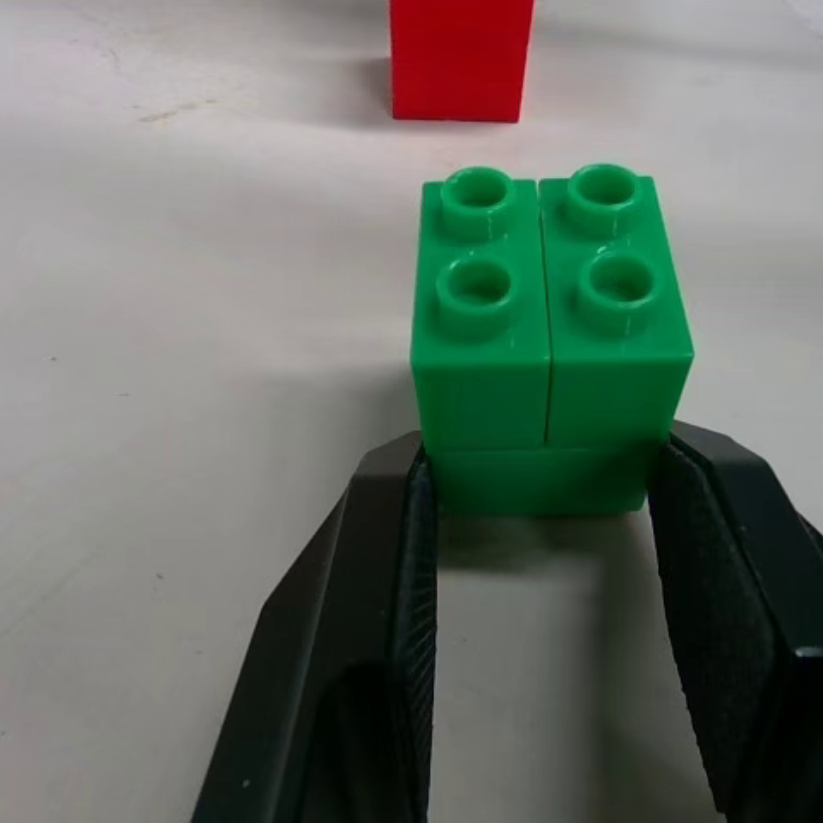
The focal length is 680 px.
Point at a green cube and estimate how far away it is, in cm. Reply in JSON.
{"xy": [482, 359], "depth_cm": 7.8}
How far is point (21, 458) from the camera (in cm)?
10.3
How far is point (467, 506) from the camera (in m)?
0.093
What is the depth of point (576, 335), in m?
0.080
